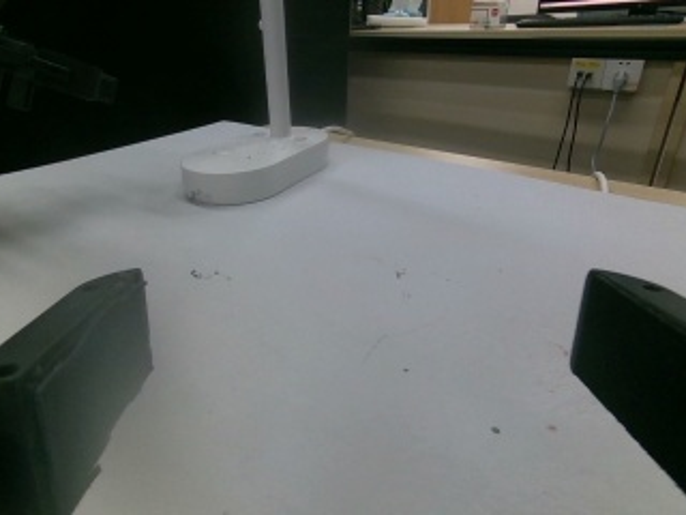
From the viewpoint of this photo, point (659, 52) is 123.0 centimetres away.
Point (256, 483) lies at roughly 16.5 centimetres from the camera.
Between point (181, 151) and point (416, 352), the lens is nearest to point (416, 352).
Seen from the camera, point (384, 247) lies at a depth of 32.6 centimetres.
